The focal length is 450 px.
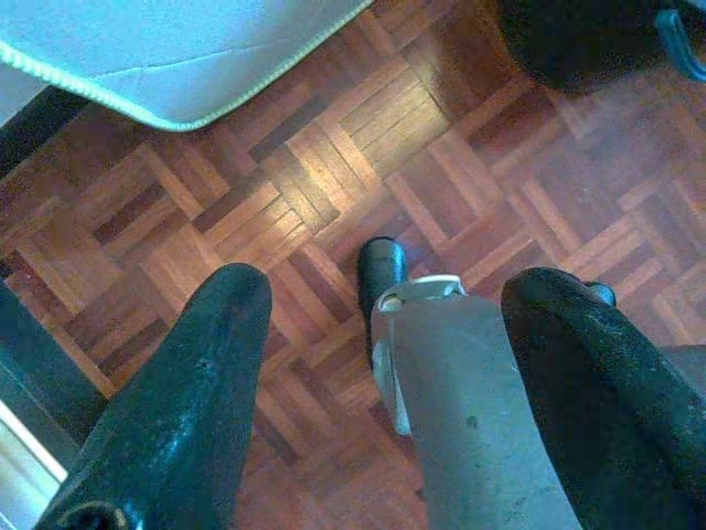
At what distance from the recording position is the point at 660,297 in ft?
2.11

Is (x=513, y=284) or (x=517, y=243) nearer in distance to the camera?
(x=513, y=284)

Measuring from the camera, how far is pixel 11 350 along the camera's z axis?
57.3 centimetres

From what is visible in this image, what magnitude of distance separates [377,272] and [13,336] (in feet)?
1.62

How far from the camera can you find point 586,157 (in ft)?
2.06

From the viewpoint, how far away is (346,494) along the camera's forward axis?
2.196ft

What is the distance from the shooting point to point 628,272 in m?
0.64

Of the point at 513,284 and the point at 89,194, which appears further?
the point at 89,194

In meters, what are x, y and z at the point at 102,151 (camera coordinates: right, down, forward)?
(-0.354, -0.155, 0.623)

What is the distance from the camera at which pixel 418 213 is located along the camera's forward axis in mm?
631

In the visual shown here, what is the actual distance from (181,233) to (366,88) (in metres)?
0.33

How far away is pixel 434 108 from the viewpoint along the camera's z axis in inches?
24.56

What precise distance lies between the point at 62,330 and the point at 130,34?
1.587 ft

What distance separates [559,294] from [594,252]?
2.092 feet

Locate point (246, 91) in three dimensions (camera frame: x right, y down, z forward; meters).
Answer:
(-0.143, -0.225, 0.587)

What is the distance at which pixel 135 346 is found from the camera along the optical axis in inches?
25.78

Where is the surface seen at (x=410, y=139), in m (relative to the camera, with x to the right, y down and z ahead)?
(0.078, -0.172, 0.625)

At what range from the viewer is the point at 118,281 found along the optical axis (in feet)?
2.11

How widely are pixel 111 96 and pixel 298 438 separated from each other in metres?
0.50

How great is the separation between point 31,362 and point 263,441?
0.33 metres
